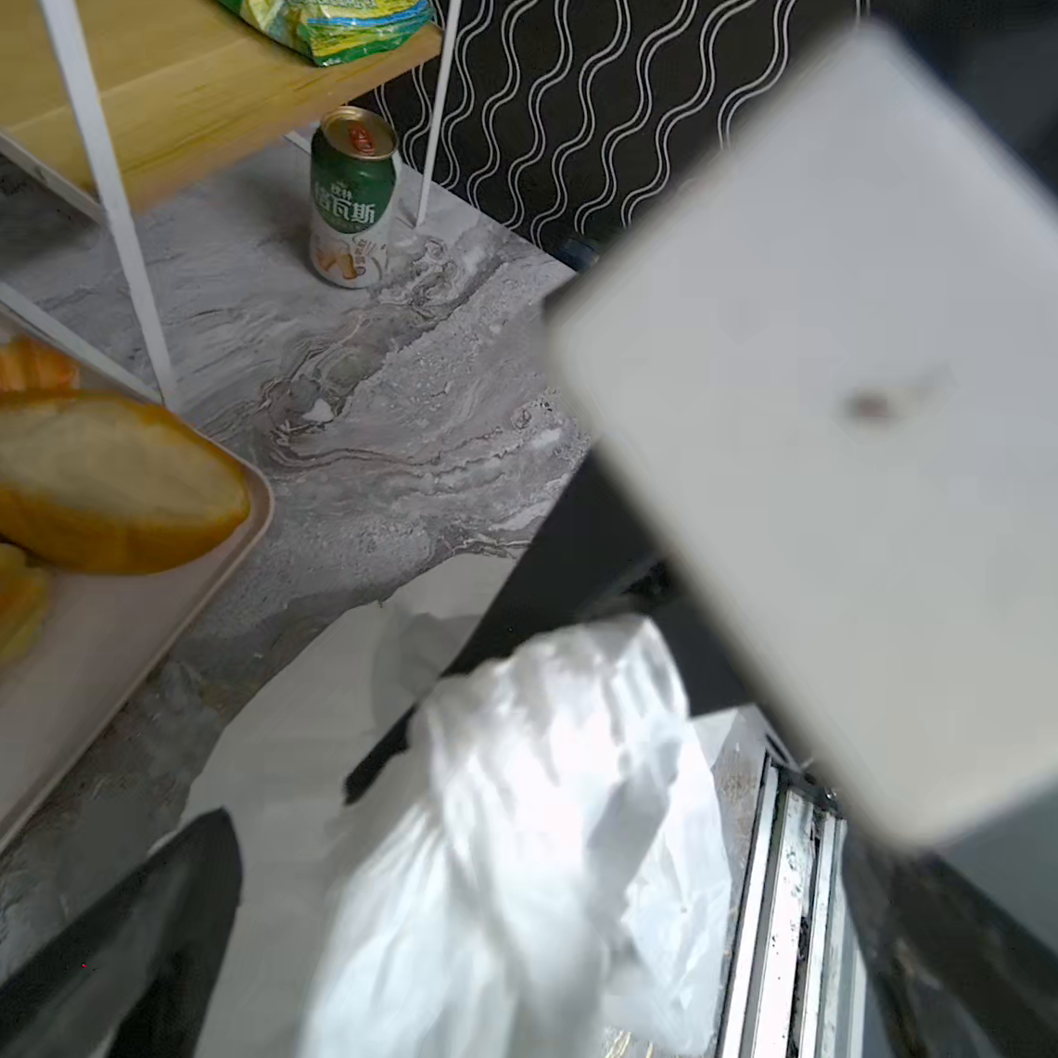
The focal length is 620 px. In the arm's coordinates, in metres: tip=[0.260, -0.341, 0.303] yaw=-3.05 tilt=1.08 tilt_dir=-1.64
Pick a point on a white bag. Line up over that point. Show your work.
White bag: at (496, 915)
Going straight down, the gripper lands at: (540, 851)
Gap right in the image ≈ -0.010 m
Gap up in the image ≈ -0.008 m
Image right, in the arm's axes = (cos(yaw), sin(yaw)) = (cos(-3.05), sin(-3.05)) = (-0.996, -0.091)
Image up, in the arm's axes = (-sin(yaw), cos(yaw)) = (0.091, -0.996)
Move = gap right × image right + gap up × image up = -0.010 × (-0.996, -0.091) + (-0.008) × (0.091, -0.996) = (0.009, 0.009) m
Target = tip + move = (0.260, -0.341) + (0.009, 0.009) = (0.269, -0.332) m
Length of the move = √(0.009² + 0.009²) = 0.013 m
Lined up before moving (within 0.02 m)? 0.013 < 0.02, so yes
